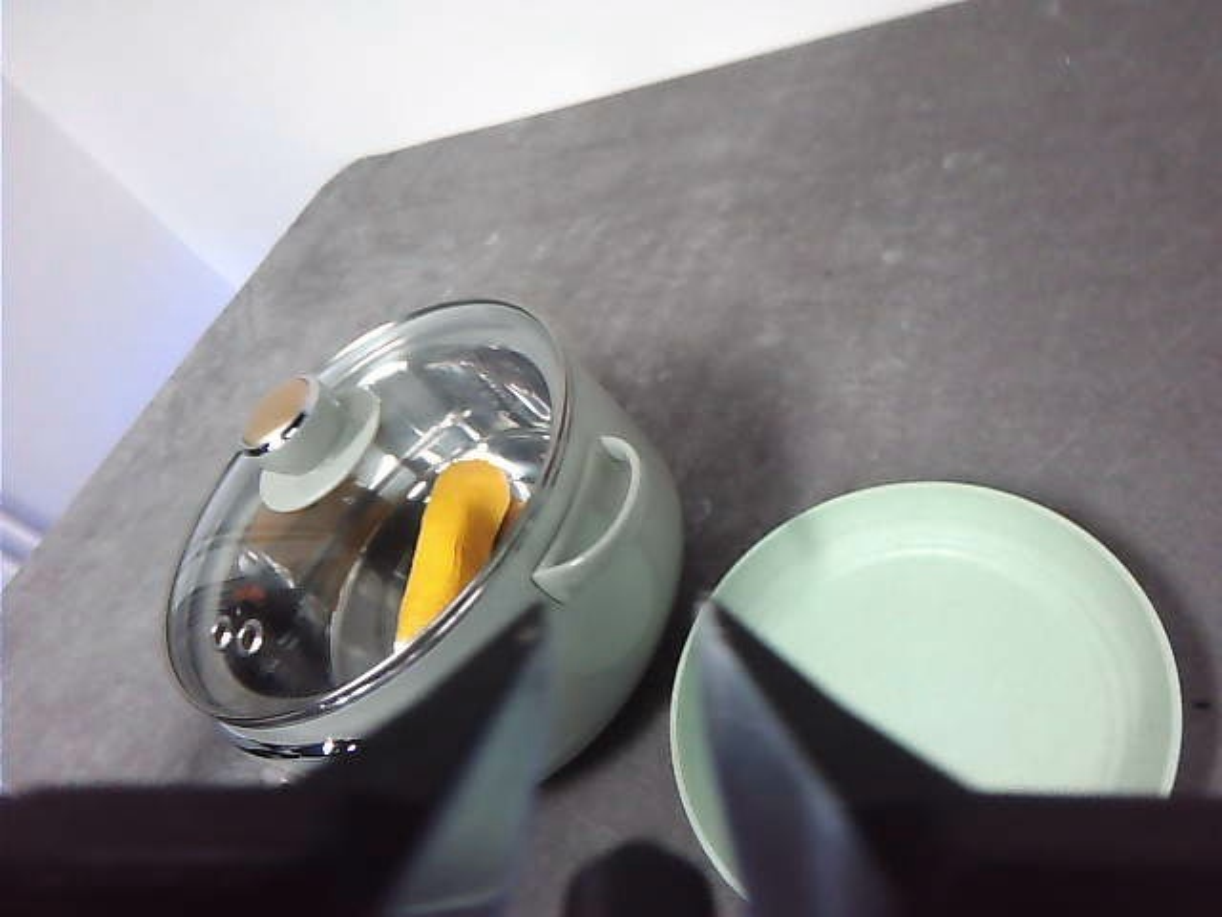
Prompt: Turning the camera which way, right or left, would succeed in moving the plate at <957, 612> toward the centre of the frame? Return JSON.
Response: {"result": "right"}

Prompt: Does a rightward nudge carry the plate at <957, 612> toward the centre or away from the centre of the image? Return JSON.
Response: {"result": "away from the centre"}

